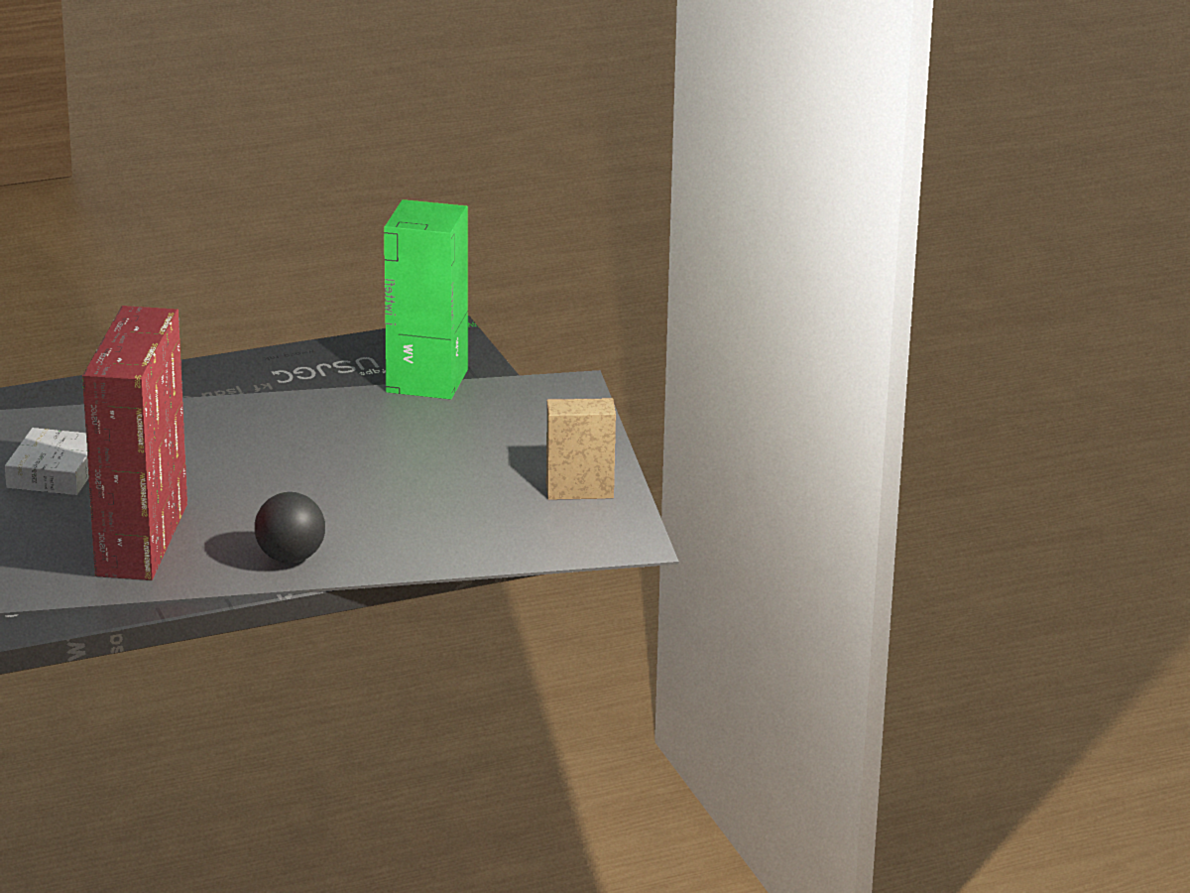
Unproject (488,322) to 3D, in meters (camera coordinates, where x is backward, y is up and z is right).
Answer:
(-4.961, 0.188, -0.162)

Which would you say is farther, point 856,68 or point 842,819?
point 842,819

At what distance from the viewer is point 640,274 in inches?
201.84

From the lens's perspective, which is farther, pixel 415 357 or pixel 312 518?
pixel 415 357

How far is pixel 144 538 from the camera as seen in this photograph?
301.1 centimetres

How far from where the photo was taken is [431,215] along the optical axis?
332.1 cm

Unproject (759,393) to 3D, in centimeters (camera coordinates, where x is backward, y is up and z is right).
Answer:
(-345.8, 5.6, 17.4)

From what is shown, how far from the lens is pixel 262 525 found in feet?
9.955

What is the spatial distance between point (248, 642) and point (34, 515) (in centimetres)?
100.6

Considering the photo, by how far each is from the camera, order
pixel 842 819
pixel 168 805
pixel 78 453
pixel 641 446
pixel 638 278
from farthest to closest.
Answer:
pixel 638 278, pixel 641 446, pixel 168 805, pixel 842 819, pixel 78 453

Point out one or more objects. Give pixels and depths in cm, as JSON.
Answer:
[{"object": "ball", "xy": [290, 527], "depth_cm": 302.5}]

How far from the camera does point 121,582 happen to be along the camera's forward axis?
9.934ft

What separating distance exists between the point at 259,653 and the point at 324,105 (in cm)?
184.4

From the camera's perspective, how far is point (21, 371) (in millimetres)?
4788

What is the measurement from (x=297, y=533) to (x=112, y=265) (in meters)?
2.182

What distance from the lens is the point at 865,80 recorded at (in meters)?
3.093

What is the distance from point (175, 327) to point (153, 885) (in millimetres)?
857

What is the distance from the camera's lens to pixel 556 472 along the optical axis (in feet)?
10.399
